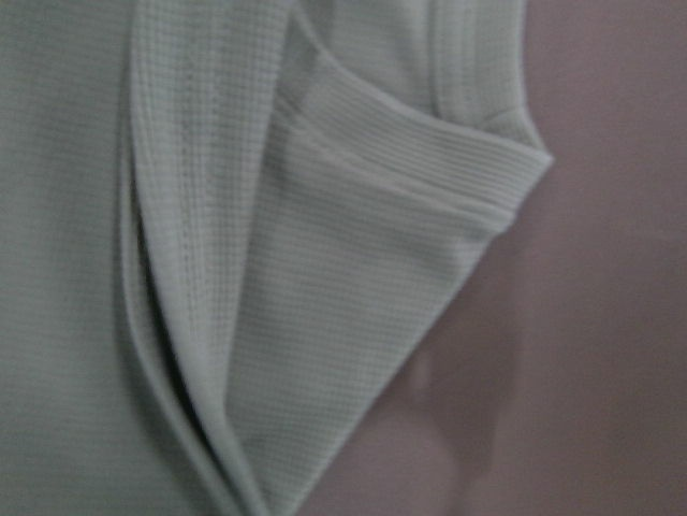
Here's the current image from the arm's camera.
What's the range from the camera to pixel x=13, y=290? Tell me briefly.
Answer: Pixel x=13, y=290 is at a depth of 13.2 centimeters.
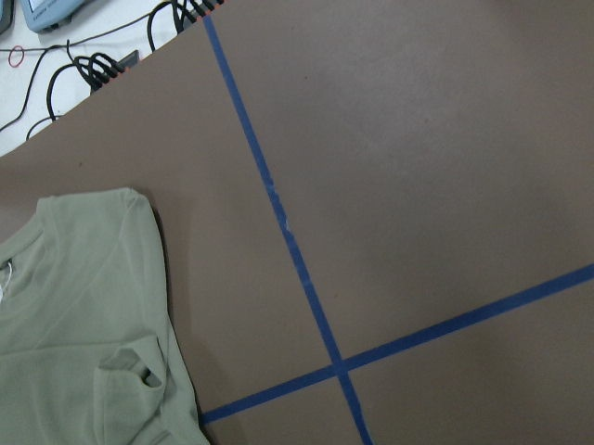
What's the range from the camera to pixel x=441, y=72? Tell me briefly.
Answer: Pixel x=441, y=72 is at a depth of 37.6 centimeters.
